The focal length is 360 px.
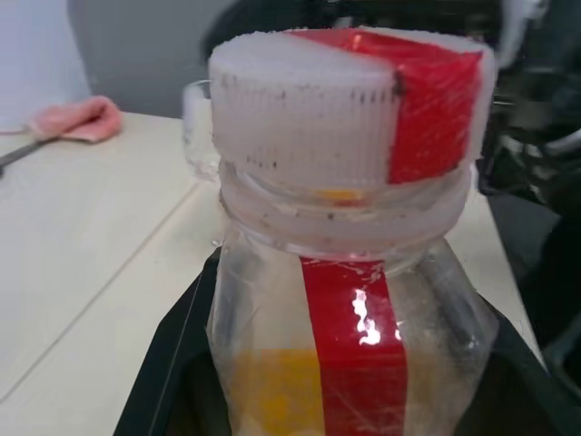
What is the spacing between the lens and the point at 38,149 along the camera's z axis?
556mm

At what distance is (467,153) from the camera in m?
0.070

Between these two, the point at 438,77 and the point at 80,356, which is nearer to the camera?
the point at 438,77

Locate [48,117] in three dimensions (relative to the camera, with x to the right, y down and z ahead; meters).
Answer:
(-0.402, -0.172, 0.591)

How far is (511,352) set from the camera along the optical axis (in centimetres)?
6.1

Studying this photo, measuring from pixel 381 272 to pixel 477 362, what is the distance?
0.022 metres

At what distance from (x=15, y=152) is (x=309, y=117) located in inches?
25.40

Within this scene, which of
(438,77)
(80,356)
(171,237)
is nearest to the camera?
(438,77)

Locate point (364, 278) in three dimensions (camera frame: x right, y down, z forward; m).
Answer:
(0.013, 0.010, 0.062)

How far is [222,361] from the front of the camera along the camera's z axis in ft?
0.197

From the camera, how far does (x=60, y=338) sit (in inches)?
10.96

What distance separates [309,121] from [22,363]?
1.003 feet

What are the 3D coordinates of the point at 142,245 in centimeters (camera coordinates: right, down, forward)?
(-15.2, 2.6, 37.1)

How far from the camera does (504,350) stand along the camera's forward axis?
0.201ft

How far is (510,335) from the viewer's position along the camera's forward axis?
0.064 m

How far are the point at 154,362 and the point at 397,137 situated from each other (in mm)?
58

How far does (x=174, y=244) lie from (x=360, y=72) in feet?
1.124

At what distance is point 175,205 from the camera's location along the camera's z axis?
0.429 metres

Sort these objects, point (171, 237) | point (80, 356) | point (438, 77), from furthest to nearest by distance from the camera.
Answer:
1. point (171, 237)
2. point (80, 356)
3. point (438, 77)

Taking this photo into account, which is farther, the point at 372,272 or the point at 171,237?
the point at 171,237

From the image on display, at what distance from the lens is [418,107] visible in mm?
61

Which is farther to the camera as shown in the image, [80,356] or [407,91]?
[80,356]
